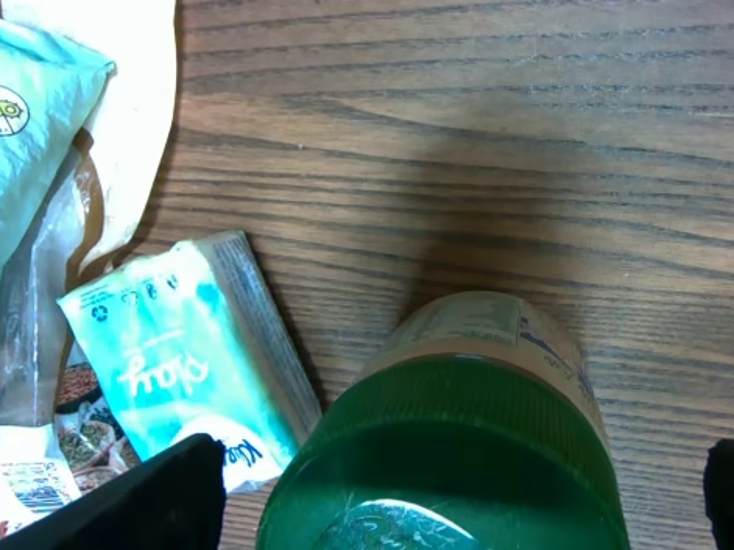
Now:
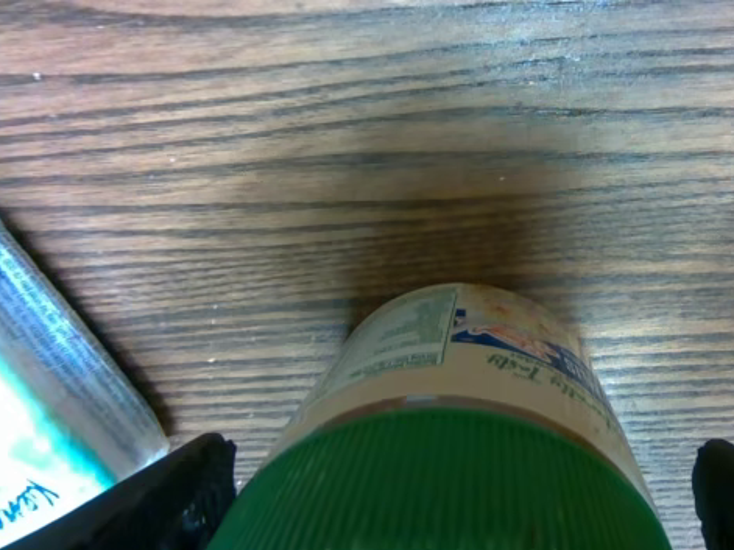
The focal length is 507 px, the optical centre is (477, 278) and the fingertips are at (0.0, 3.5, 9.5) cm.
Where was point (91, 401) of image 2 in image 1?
[288, 388]
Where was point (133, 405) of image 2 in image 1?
[310, 397]
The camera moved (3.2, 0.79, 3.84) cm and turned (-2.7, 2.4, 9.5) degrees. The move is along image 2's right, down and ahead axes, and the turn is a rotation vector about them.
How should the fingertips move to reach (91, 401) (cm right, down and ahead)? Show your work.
In image 1: (288, 388)
Lens distortion: small
Corrected for the turn = (288, 388) rotated by (2.7, -2.4, -9.5) degrees = (285, 396)
Parallax in x = 285 - 91 = 194 px
Pixels from centre = 285 - 477 = -192 px
Depth = (focal length * move right - pixels from centre * move ahead) / parallax = (507 * 3.2 - (-192) * 3.84) / 194 = (1622.4 - (-737.28)) / 194 = 2359.68 / 194 = 12.2 cm
Right of the camera = (x - centre x) * depth / focal length = (91 - 477) * 12.2 / 507 = -9.3 cm
Down from the camera = (y - centre y) * depth / focal length = (401 - 278) * 12.2 / 507 = 3.0 cm
From the fingertips = (right, down, depth) - fingertips = (-9.3, 3.0, 12.2) - (0.0, 3.5, 9.5) = (-9.3, -0.5, 2.7) cm
Is that point where the fingertips would close? no
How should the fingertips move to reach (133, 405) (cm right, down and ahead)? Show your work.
In image 1: (310, 397)
Lens distortion: small
Corrected for the turn = (310, 397) rotated by (2.7, -2.4, -9.5) degrees = (308, 401)
Parallax in x = 308 - 133 = 175 px
Pixels from centre = 308 - 477 = -169 px
Depth = (focal length * move right - pixels from centre * move ahead) / parallax = (507 * 3.2 - (-169) * 3.84) / 175 = (1622.4 - (-648.96)) / 175 = 2271.36 / 175 = 13.0 cm
Right of the camera = (x - centre x) * depth / focal length = (133 - 477) * 13.0 / 507 = -8.8 cm
Down from the camera = (y - centre y) * depth / focal length = (405 - 278) * 13.0 / 507 = 3.3 cm
From the fingertips = (right, down, depth) - fingertips = (-8.8, 3.3, 13.0) - (0.0, 3.5, 9.5) = (-8.8, -0.2, 3.5) cm
Is that point where the fingertips would close? no
